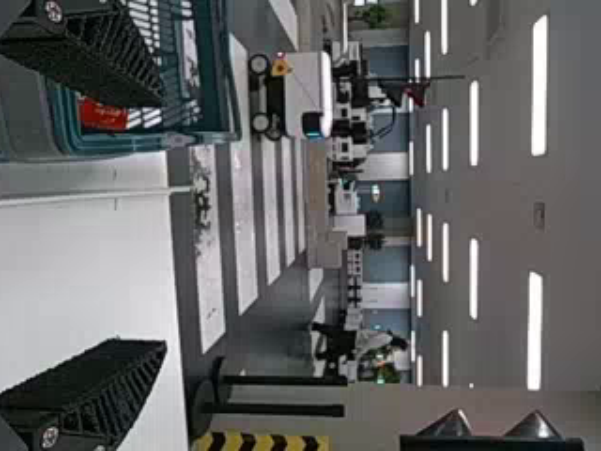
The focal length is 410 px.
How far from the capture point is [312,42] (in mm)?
7027

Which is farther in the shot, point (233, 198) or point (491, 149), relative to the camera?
point (491, 149)

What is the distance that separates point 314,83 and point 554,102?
2.124m

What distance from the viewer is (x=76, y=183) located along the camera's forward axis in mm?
466

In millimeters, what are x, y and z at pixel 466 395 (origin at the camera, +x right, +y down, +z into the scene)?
(1172, 1199, 2811)

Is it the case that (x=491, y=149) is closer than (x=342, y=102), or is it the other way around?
(x=491, y=149)

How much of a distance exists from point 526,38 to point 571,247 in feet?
7.493

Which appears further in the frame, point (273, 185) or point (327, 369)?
point (327, 369)

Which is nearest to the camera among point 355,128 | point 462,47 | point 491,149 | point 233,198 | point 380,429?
point 380,429

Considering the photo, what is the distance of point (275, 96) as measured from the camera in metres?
3.717

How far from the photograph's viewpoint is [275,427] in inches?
102.42

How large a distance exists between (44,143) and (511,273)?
5.110 m

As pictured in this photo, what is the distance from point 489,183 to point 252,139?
3436mm

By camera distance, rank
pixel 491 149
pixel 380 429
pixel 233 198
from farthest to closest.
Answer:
1. pixel 491 149
2. pixel 233 198
3. pixel 380 429

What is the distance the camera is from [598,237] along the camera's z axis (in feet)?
9.291

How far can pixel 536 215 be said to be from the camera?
389.1cm

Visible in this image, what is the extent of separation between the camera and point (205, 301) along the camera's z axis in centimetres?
266.4

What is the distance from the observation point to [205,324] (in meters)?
2.657

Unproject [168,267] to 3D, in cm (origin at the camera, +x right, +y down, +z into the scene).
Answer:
(-21.0, 6.7, 65.8)

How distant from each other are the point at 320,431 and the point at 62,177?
2519 millimetres

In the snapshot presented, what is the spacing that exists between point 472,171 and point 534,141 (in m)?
2.483

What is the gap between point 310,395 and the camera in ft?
9.816

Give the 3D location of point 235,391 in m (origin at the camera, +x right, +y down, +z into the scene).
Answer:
(-0.481, 1.247, 3.071)
